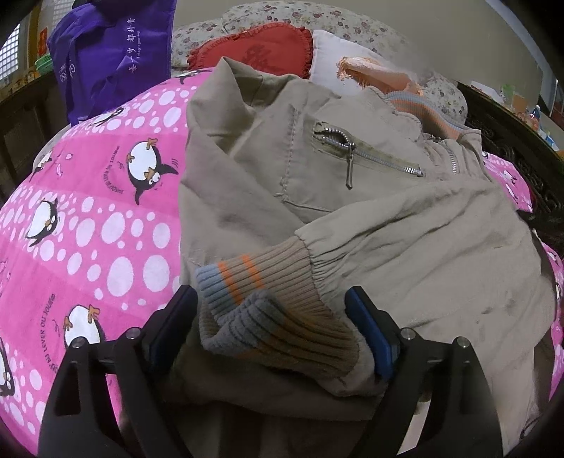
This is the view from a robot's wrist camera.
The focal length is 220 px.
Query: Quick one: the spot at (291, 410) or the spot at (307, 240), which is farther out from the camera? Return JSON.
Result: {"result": "spot at (307, 240)"}
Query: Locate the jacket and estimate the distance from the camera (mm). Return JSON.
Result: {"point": [406, 229], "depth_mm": 111}
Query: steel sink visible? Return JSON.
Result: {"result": false}
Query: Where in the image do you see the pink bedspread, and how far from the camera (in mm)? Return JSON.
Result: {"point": [89, 229], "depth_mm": 109}
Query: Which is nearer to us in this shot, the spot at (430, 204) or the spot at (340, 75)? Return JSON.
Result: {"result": "spot at (430, 204)"}
